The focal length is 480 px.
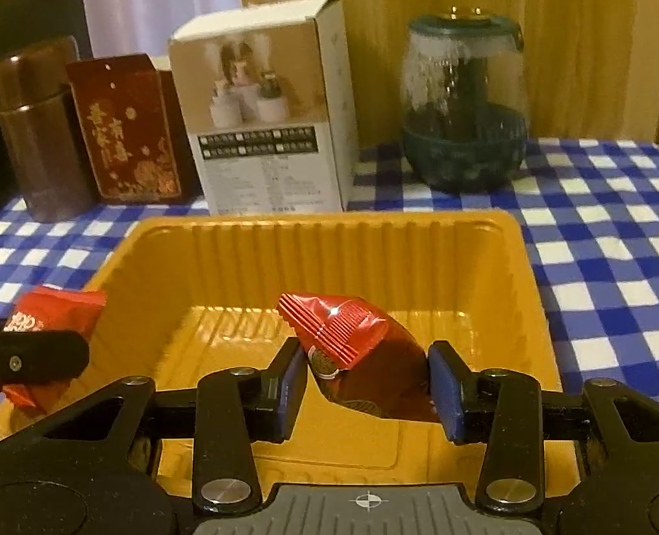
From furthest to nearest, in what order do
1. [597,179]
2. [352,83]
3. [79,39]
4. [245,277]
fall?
1. [79,39]
2. [352,83]
3. [597,179]
4. [245,277]

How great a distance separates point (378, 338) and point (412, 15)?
444mm

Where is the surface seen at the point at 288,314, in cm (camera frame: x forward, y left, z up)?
(14.3, 1.2, -1.4)

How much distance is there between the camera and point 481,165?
0.425 meters

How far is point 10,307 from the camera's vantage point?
1.247 ft

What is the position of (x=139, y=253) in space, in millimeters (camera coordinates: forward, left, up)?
(336, 139, 9)

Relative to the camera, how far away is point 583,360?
10.87 inches

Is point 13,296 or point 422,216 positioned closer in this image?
point 422,216

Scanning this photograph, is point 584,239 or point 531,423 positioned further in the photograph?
point 584,239

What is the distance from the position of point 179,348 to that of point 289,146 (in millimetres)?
193

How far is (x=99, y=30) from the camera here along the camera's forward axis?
127.5 cm

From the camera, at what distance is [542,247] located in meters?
0.374

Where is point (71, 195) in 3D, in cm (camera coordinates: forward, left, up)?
(49.2, 29.4, 7.6)

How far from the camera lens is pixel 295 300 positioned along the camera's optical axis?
0.144m

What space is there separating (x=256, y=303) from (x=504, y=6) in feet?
1.308

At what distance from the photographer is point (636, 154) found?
0.488 meters

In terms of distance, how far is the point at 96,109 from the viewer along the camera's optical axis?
44.3 centimetres

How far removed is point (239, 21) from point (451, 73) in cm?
18.6

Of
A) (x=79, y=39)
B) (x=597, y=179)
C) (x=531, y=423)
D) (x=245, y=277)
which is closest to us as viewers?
(x=531, y=423)

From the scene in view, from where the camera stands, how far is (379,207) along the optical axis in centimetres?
45.0

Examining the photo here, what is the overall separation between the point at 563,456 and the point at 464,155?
1.067ft

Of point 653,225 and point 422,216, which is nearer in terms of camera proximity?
point 422,216

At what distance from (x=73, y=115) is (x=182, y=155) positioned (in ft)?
0.456
